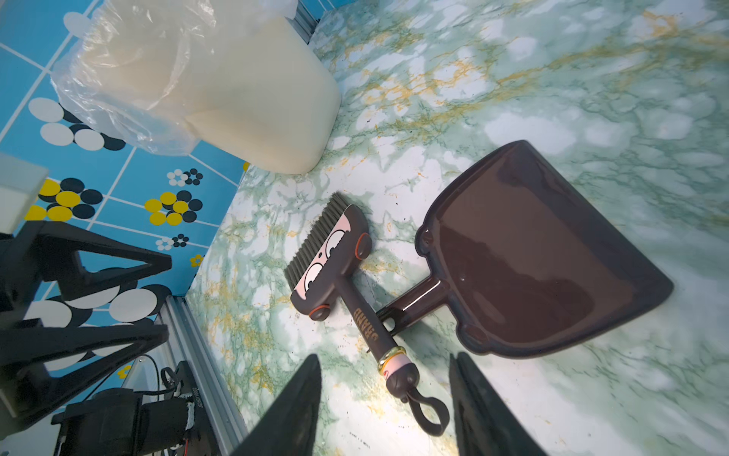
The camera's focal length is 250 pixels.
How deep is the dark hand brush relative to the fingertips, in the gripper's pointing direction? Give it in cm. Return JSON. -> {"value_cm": 22}
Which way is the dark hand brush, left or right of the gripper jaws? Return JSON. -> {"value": "left"}
